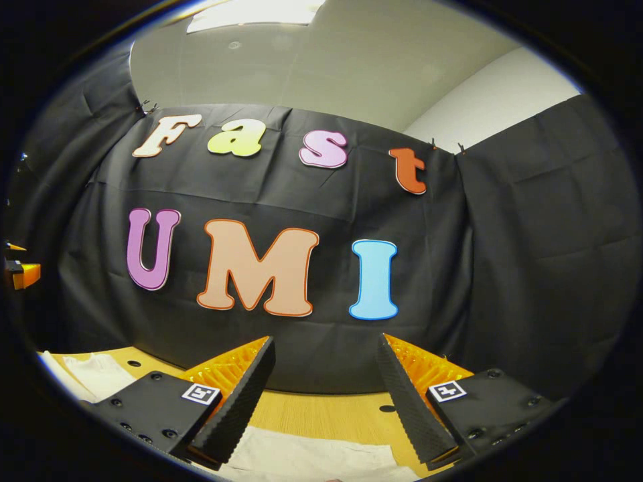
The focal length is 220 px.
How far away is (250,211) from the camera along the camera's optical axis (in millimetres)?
620

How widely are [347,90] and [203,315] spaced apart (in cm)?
241.9

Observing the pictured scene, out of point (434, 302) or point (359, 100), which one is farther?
point (359, 100)

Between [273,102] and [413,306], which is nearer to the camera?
[413,306]

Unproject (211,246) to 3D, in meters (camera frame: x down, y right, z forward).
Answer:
(0.018, -0.335, 0.591)

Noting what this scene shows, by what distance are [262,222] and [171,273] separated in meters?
0.36

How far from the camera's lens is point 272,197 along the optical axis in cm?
63.7

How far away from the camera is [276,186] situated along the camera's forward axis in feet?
2.13

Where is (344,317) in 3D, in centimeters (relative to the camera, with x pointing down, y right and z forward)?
(26.7, 7.0, 61.7)

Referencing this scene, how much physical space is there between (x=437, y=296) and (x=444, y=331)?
0.17m

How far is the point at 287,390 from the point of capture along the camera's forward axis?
566 millimetres

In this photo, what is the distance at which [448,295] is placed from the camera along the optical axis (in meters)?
0.74

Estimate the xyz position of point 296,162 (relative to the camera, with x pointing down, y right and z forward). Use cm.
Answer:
(-30.2, -8.6, 67.8)

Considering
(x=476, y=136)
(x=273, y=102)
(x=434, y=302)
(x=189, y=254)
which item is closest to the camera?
(x=189, y=254)

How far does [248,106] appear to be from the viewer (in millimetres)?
690

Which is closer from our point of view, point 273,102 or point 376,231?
point 376,231

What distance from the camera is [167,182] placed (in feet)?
1.95

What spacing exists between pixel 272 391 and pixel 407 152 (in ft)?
3.96

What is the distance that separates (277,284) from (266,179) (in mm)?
372

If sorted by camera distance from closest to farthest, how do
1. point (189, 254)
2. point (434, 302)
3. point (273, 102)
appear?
1. point (189, 254)
2. point (434, 302)
3. point (273, 102)

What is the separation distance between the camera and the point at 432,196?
0.84 meters

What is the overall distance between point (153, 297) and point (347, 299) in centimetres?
66.4

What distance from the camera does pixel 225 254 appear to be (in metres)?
0.59
